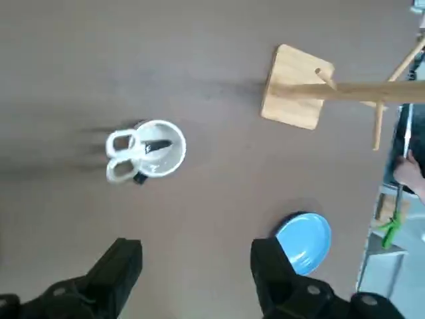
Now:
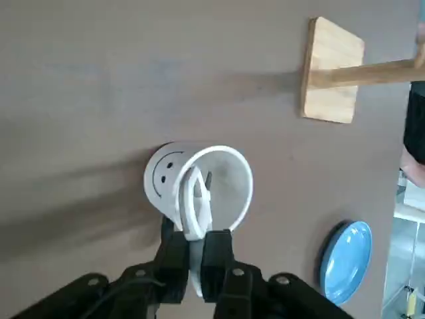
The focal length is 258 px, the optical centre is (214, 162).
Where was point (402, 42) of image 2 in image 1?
[388, 68]
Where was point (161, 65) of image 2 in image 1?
[149, 71]
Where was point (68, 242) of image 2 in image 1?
[82, 162]
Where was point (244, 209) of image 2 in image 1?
[178, 163]
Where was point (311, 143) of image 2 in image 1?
[269, 139]
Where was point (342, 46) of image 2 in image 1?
[306, 67]
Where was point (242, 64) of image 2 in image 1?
[210, 74]
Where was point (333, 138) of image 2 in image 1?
[295, 139]
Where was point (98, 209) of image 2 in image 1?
[101, 148]
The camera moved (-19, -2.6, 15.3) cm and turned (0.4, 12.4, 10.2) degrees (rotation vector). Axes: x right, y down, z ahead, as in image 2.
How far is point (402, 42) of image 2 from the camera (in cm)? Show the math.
Match in image 1: (388, 68)
Lens distortion: small
Corrected for the turn = (388, 68) rotated by (-0.4, -12.4, -10.2) degrees = (300, 58)
Shift in x = 300 - 402 = -102 px
Pixels from centre = 300 - 214 = 86 px
Depth = (focal length · move right - pixels from centre · move ahead) / shift = (258 · (-19) - 86 · 15.3) / (-102) = (-4902 - 1315.8) / (-102) = -6217.8 / (-102) = 61.0 cm
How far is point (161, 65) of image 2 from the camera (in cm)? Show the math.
Match in image 1: (149, 71)
Lens distortion: small
Corrected for the turn = (149, 71) rotated by (-0.4, -12.4, -10.2) degrees = (69, 84)
Shift in x = 69 - 161 = -92 px
Pixels from centre = 69 - 214 = -145 px
Depth = (focal length · move right - pixels from centre · move ahead) / shift = (258 · (-19) - (-145) · 15.3) / (-92) = (-4902 - (-2218.5)) / (-92) = -2683.5 / (-92) = 29.2 cm
